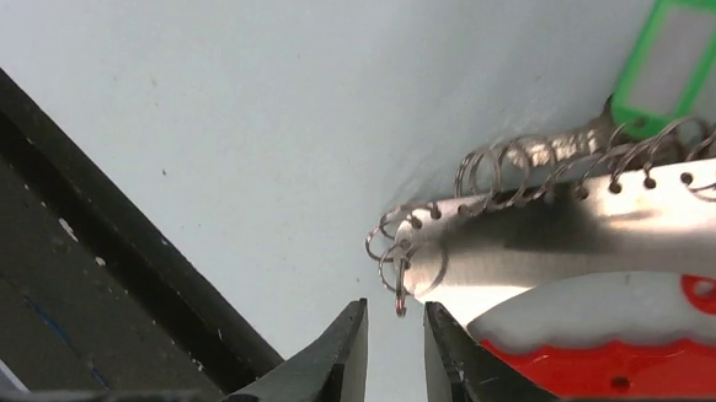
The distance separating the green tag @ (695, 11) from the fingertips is five inches.
